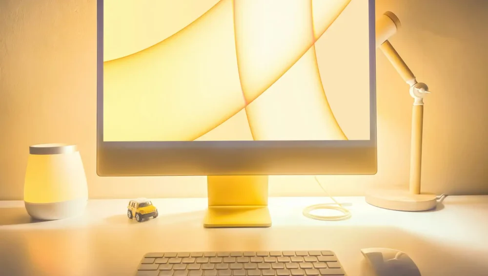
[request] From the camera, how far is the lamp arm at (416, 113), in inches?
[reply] Approximately 37.2in
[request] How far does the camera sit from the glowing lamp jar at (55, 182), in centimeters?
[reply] Approximately 83.8cm
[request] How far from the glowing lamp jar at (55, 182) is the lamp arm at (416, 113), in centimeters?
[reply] Approximately 74.8cm
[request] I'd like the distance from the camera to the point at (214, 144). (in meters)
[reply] Approximately 0.807m
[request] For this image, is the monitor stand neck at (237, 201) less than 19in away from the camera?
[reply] No
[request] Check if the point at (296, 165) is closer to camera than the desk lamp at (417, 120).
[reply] Yes
